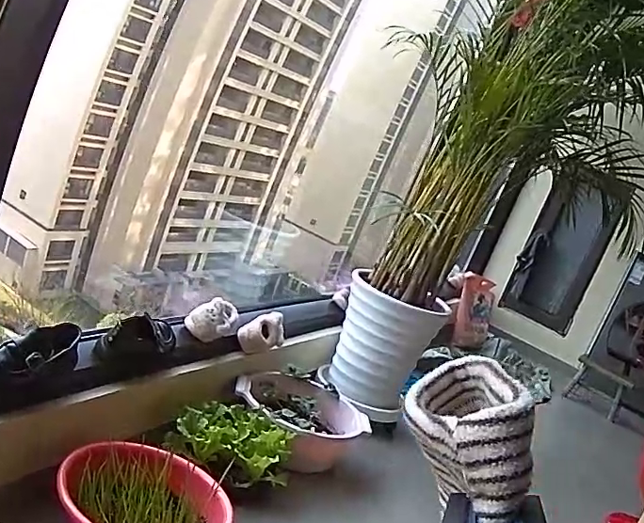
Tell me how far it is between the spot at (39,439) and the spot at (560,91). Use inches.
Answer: 64.1
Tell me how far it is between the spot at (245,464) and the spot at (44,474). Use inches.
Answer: 18.0
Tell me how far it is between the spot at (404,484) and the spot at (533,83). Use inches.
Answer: 48.2
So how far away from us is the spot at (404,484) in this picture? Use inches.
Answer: 74.5
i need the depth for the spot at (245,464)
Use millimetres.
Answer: 1504
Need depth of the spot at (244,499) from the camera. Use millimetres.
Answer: 1528
